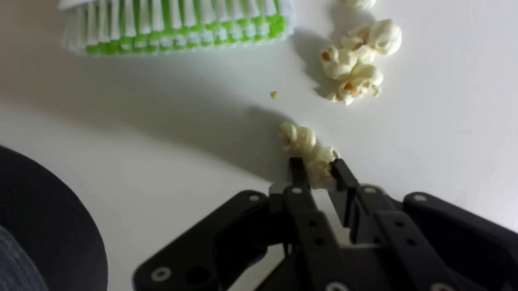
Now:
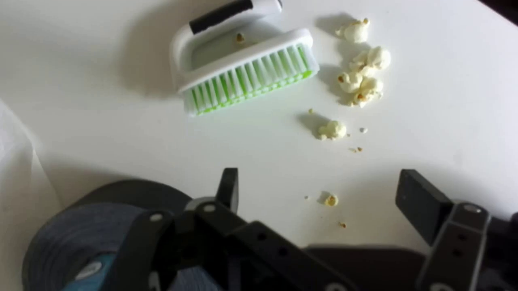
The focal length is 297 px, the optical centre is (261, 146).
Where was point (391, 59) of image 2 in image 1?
[401, 42]
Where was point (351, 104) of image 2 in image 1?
[333, 97]
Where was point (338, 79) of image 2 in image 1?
[321, 55]
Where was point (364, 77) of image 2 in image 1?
[359, 61]
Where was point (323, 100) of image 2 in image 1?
[294, 82]
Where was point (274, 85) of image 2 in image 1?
[223, 33]
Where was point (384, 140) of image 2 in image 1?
[368, 160]
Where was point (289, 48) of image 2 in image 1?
out of view
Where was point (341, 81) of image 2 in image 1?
[326, 58]
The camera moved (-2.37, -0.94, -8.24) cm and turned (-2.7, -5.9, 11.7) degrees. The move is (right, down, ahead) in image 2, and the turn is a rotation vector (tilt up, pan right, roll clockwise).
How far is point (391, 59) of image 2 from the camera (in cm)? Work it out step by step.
Same point in image 1: (401, 42)
Lens distortion: small
Corrected for the turn = (401, 42) rotated by (2.7, 5.9, -11.7) degrees = (416, -12)
Disparity in y = -12 - 59 = -71 px
Pixels from centre = -12 - 146 = -158 px
Depth = (focal length · move down - pixels from centre · move ahead) / disparity = (297 · (-0.94) - (-158) · (-8.24)) / (-71) = (-279.18 - 1301.92) / (-71) = -1581.1 / (-71) = 22.3 cm
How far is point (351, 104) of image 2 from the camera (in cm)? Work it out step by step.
Same point in image 1: (333, 97)
Lens distortion: small
Corrected for the turn = (333, 97) rotated by (2.7, 5.9, -11.7) degrees = (354, 64)
Disparity in y = 64 - 104 = -40 px
Pixels from centre = 64 - 146 = -82 px
Depth = (focal length · move down - pixels from centre · move ahead) / disparity = (297 · (-0.94) - (-82) · (-8.24)) / (-40) = (-279.18 - 675.68) / (-40) = -954.86 / (-40) = 23.9 cm
